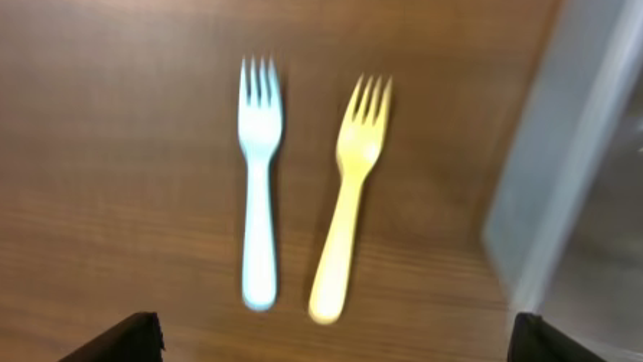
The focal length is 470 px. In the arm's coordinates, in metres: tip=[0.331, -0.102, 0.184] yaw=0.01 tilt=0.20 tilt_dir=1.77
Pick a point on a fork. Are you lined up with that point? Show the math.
Fork: at (361, 137)
Going straight down, the gripper lands at: (350, 146)
Error right in the image ≈ 0.007 m
Error up in the image ≈ 0.005 m
Image right, in the arm's axes = (cos(yaw), sin(yaw)) = (cos(0.01), sin(0.01)) = (1.000, 0.010)
Image up, in the arm's axes = (-sin(yaw), cos(yaw)) = (-0.010, 1.000)
Move = error right × image right + error up × image up = 0.007 × (1.000, 0.010) + 0.005 × (-0.010, 1.000) = (0.007, 0.005) m
Goal = tip + move = (0.331, -0.102) + (0.007, 0.005) = (0.338, -0.097) m
Length of the move = √(0.007² + 0.005²) = 0.009 m
Lined up (within 0.02 m)? 0.009 < 0.02, so yes
